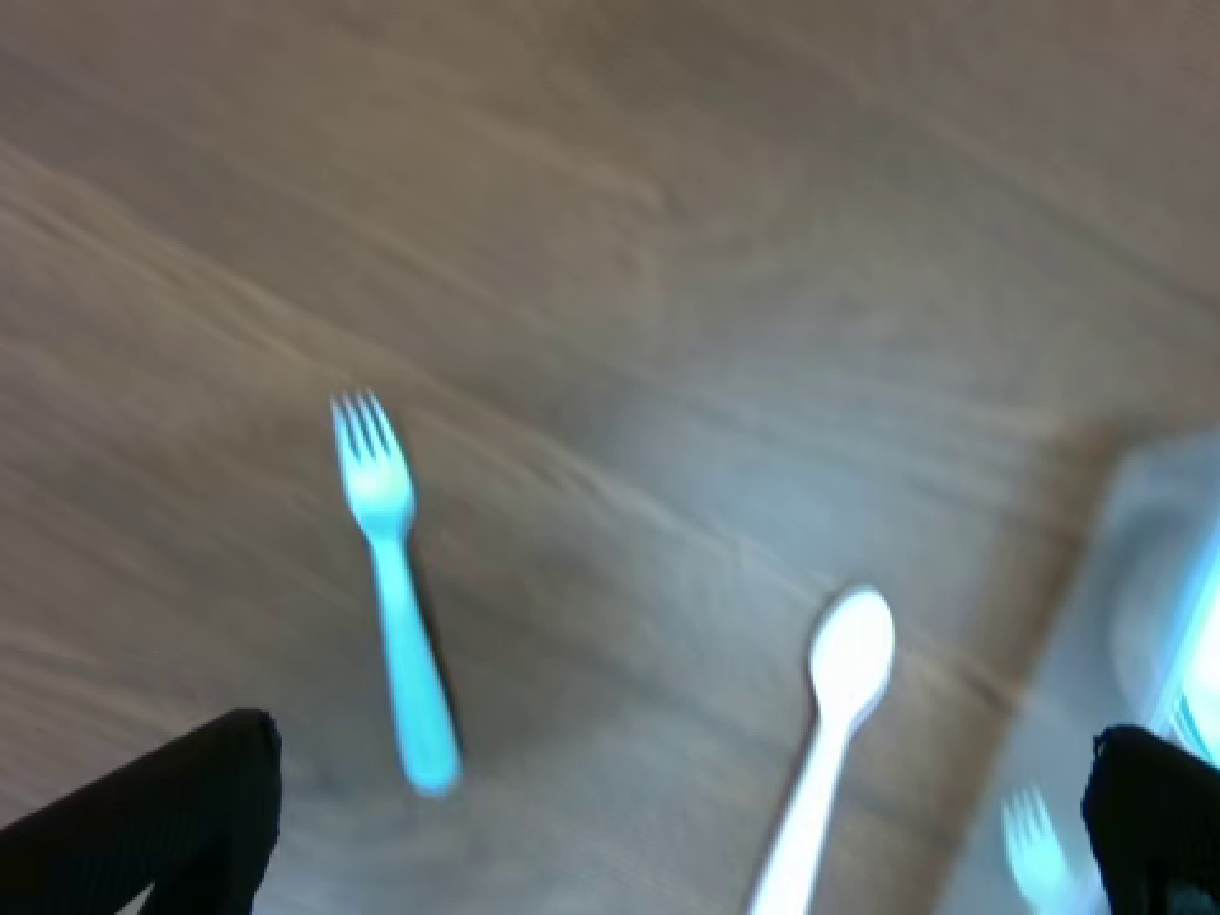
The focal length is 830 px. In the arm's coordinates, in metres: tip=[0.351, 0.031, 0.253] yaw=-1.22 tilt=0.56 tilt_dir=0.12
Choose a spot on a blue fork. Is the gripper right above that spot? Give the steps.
Blue fork: pixel (377, 481)
Spot straight below the gripper: (595, 591)
Offset right in the image ~ -0.089 m
Offset up in the image ~ 0.044 m
Image right, in the arm's axes = (cos(yaw), sin(yaw)) = (cos(-1.22), sin(-1.22)) = (0.344, -0.939)
Image up, in the arm's axes = (-sin(yaw), cos(yaw)) = (0.939, 0.344)
Move = offset right * image right + offset up * image up = -0.089 * (0.344, -0.939) + 0.044 * (0.939, 0.344) = (0.011, 0.099) m
Goal = tip + move = (0.351, 0.031) + (0.011, 0.099) = (0.362, 0.130) m
Length of the move = sqrt(0.011**2 + 0.099**2) = 0.100 m
Lined up (within 0.02 m)? 0.100 >= 0.02, so no
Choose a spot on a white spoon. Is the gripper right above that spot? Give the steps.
White spoon: pixel (852, 649)
Spot straight below the gripper: (595, 591)
Offset right in the image ~ 0.110 m
Offset up in the image ~ -0.024 m
Image right, in the arm's axes = (cos(yaw), sin(yaw)) = (cos(-1.22), sin(-1.22)) = (0.344, -0.939)
Image up, in the arm's axes = (-sin(yaw), cos(yaw)) = (0.939, 0.344)
Move = offset right * image right + offset up * image up = 0.110 * (0.344, -0.939) + (-0.024) * (0.939, 0.344) = (0.015, -0.112) m
Goal = tip + move = (0.351, 0.031) + (0.015, -0.112) = (0.366, -0.081) m
Length of the move = sqrt(0.015**2 + (-0.112)**2) = 0.113 m
Lined up (within 0.02 m)? 0.113 >= 0.02, so no
